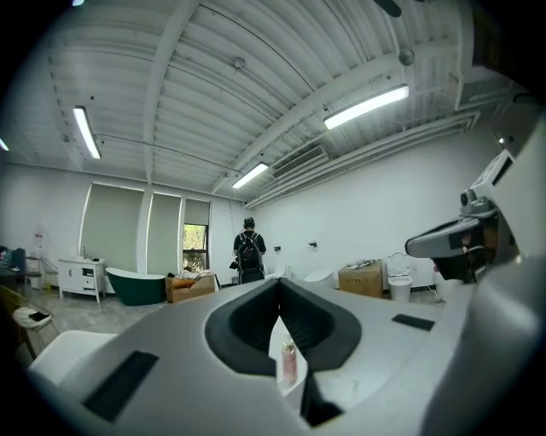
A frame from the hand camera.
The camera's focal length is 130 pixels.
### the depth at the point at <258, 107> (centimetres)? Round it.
142 cm

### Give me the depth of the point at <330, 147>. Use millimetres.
2255 mm

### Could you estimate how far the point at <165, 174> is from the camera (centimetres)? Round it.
246 cm

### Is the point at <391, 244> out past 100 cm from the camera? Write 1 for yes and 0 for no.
1

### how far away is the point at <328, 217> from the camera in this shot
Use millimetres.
2629 mm

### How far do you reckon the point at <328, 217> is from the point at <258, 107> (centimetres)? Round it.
235 cm

